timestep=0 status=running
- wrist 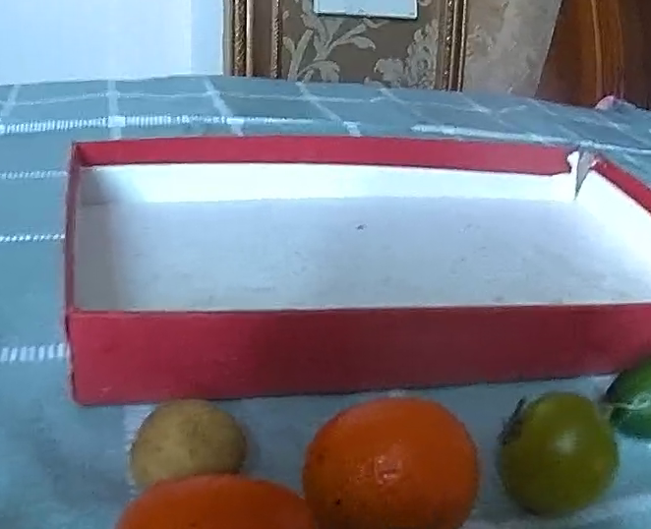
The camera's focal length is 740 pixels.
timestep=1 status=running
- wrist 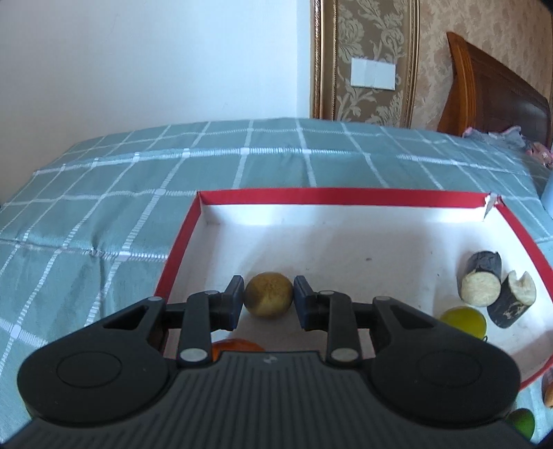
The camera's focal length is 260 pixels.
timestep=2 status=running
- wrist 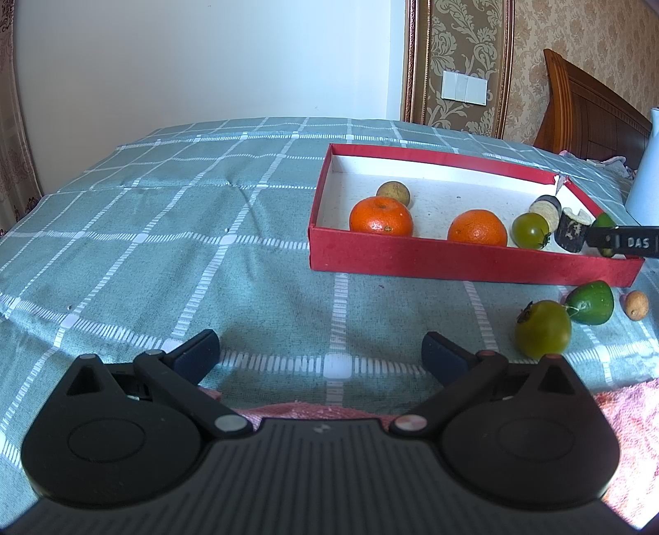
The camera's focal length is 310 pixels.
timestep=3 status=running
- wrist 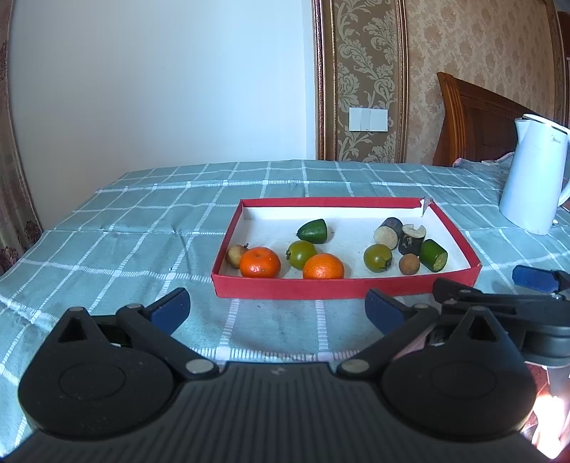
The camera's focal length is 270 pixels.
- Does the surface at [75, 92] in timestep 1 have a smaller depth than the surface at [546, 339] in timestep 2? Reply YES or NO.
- NO
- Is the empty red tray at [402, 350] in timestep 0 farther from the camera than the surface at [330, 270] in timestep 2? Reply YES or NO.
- YES
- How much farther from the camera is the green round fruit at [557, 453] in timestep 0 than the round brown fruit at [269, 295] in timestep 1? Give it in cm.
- 5.1 cm
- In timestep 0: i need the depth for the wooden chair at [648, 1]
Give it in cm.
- ~124.4 cm
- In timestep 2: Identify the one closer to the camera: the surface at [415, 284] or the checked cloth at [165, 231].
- The surface at [415, 284]
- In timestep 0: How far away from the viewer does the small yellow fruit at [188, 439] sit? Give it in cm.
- ~17.8 cm
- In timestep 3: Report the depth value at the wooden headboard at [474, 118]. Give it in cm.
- ~93.9 cm
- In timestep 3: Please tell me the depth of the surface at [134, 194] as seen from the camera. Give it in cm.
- ~56.0 cm
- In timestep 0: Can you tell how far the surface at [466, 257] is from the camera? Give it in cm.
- ~35.7 cm
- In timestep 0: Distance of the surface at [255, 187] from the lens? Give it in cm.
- ~39.2 cm
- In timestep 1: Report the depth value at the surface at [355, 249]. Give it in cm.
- ~19.9 cm
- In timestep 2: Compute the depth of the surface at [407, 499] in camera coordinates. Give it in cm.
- ~3.8 cm
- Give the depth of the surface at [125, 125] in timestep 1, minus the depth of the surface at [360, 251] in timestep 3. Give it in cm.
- 32.2 cm
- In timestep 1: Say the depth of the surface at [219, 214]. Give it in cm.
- ~22.1 cm
